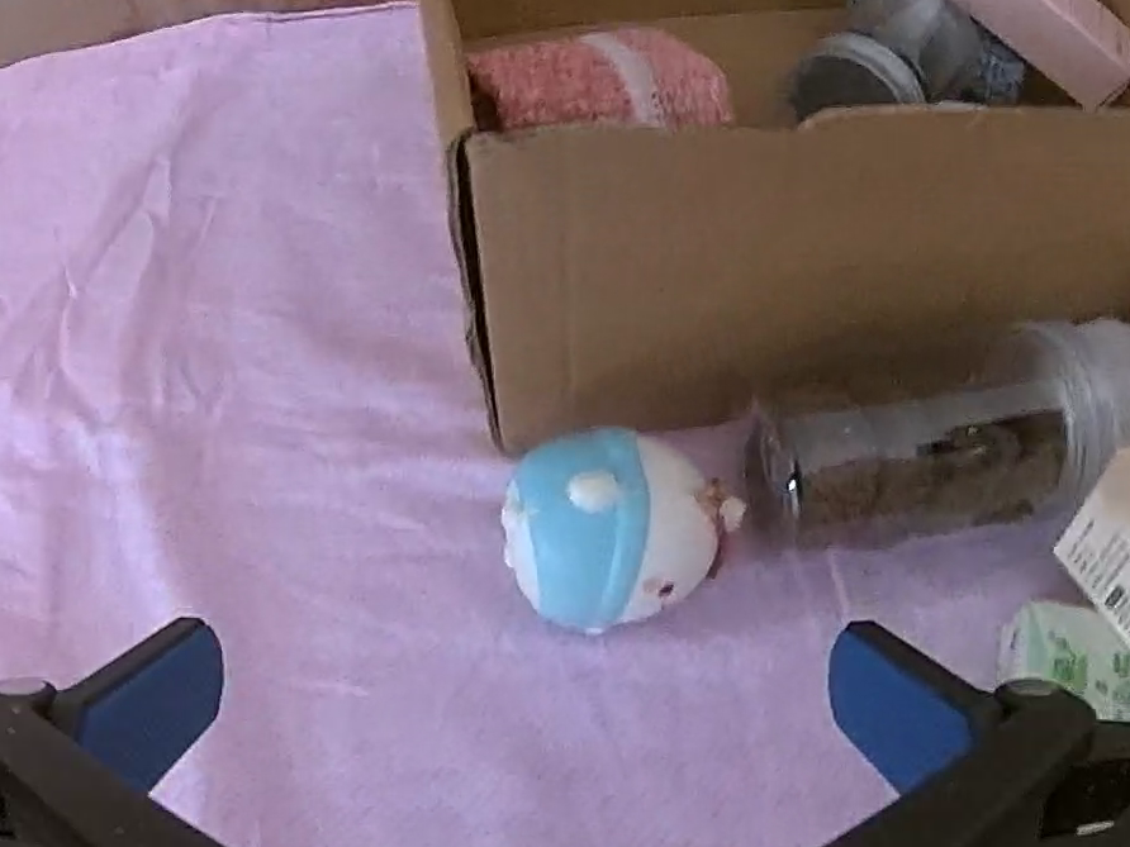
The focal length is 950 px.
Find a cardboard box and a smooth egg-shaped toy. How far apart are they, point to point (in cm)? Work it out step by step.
Cardboard box: pixel (855, 265), depth ≈ 20.1 cm
Smooth egg-shaped toy: pixel (608, 531), depth ≈ 19.3 cm
Gap in the image plane ≈ 8.1 cm
Depth gap = 20.1 - 19.3 = 0.8 cm
Distance = sqrt(gap in the image plane^2 + depth gap^2) = sqrt(8.1^2 + 0.8^2) = 8.1 cm
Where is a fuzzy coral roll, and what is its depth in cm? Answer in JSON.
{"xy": [602, 81], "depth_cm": 29.6}
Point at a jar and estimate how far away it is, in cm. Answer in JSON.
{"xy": [881, 62], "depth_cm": 27.6}
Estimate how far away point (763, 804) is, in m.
0.20
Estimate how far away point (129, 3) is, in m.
0.44
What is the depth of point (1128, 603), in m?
0.18
